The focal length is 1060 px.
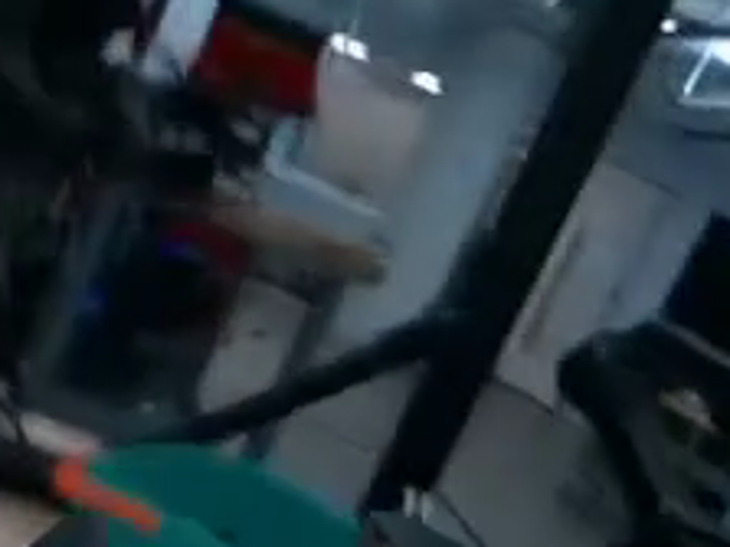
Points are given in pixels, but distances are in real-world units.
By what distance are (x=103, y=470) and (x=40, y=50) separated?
0.232 meters

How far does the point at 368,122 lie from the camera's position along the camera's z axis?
4873 mm

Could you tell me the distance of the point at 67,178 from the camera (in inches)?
21.39

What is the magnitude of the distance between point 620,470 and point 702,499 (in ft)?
0.206

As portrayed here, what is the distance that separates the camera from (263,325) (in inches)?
138.75

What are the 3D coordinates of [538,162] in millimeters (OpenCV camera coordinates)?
(105, -69, 722)

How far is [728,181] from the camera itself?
17.529ft

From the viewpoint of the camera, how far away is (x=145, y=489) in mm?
631

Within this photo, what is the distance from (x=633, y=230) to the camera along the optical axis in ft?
17.284

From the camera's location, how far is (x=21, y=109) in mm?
502

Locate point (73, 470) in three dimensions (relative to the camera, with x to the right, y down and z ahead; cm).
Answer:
(-16.0, 10.8, 56.3)

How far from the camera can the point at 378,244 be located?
2629 mm

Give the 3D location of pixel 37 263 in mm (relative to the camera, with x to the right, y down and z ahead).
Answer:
(-218, -8, 686)

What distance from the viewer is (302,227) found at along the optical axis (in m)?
2.619
